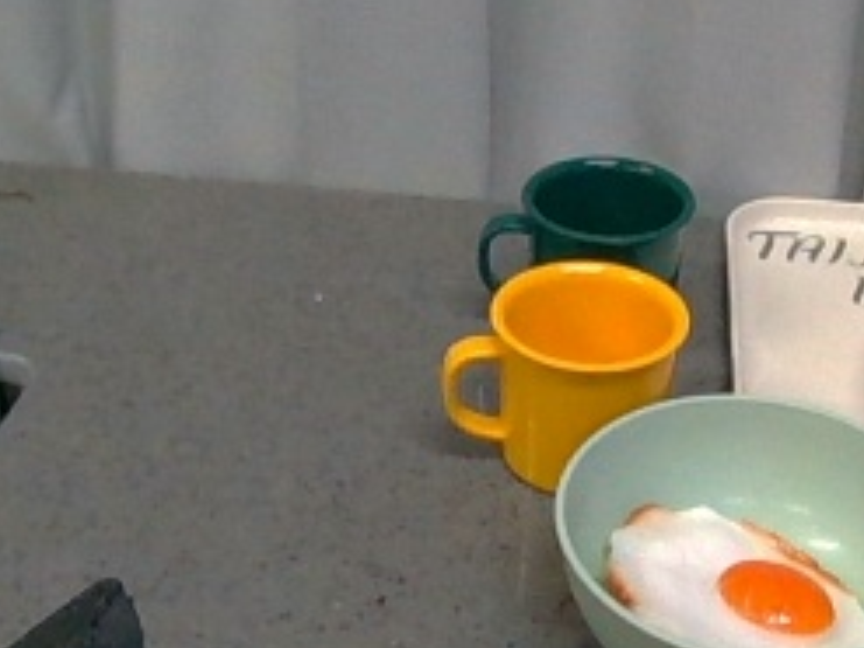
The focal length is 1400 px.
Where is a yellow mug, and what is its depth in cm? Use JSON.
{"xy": [582, 341], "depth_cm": 57.5}
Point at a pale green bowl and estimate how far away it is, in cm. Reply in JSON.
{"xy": [802, 471], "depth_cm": 51.5}
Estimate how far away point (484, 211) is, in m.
0.766
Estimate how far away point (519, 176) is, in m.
0.771
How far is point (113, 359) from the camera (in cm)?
62.6
